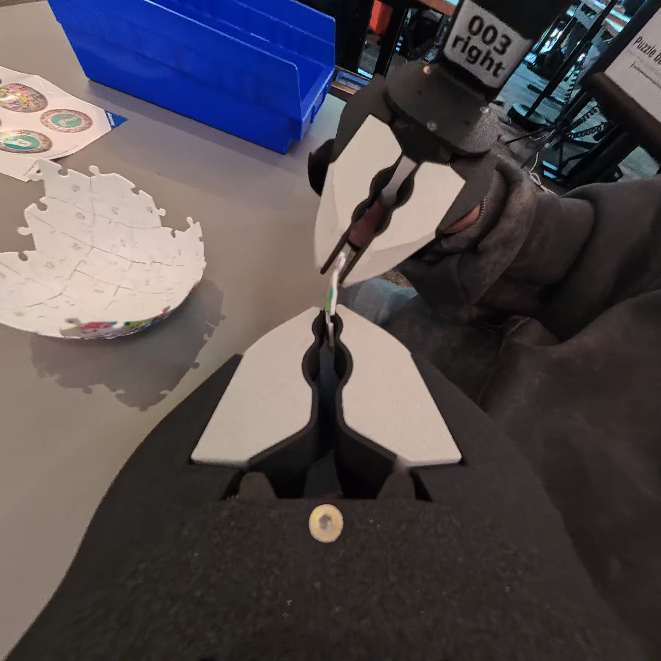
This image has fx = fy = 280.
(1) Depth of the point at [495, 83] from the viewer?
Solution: That's 16.0 cm.
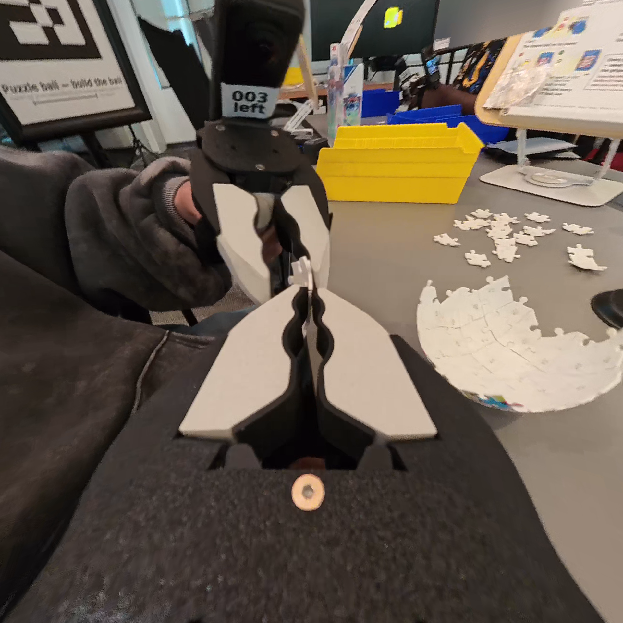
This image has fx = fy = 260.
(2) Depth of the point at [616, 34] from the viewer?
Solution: That's 39.8 cm.
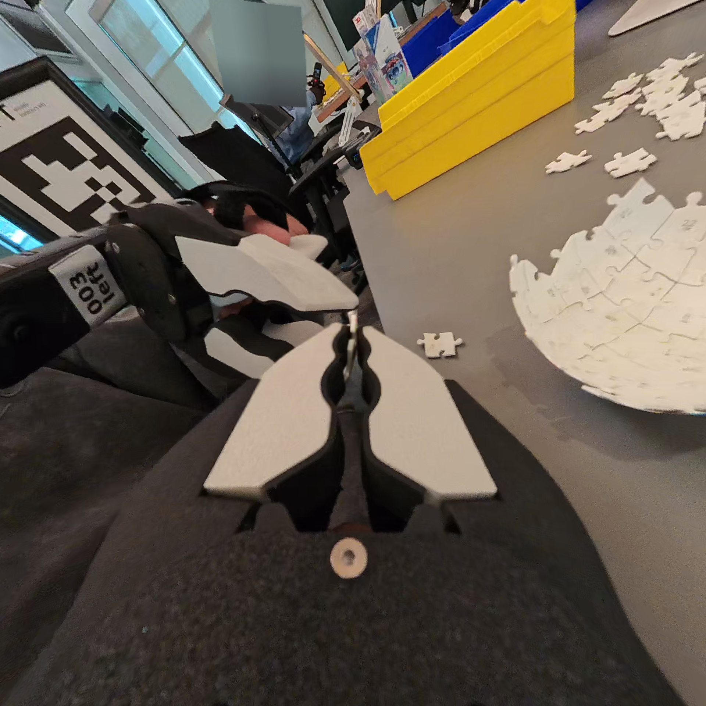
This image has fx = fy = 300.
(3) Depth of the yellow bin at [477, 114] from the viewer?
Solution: That's 40.7 cm.
